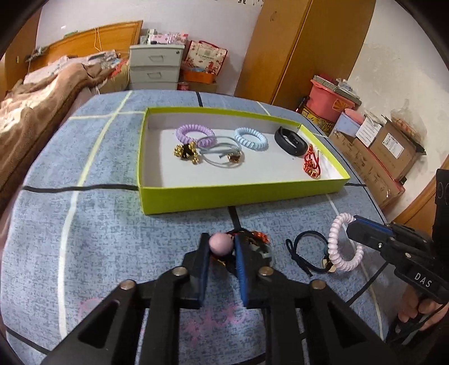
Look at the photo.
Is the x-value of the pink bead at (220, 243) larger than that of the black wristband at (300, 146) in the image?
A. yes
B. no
B
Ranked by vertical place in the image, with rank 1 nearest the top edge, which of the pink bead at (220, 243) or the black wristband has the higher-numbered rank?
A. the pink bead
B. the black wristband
A
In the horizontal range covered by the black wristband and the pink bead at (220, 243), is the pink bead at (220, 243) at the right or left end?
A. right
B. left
B
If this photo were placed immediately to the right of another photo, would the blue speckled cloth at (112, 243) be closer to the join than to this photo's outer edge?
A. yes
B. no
A
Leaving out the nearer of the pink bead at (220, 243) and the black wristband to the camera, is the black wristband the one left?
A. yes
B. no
A
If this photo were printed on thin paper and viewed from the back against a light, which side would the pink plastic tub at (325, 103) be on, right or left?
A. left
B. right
A
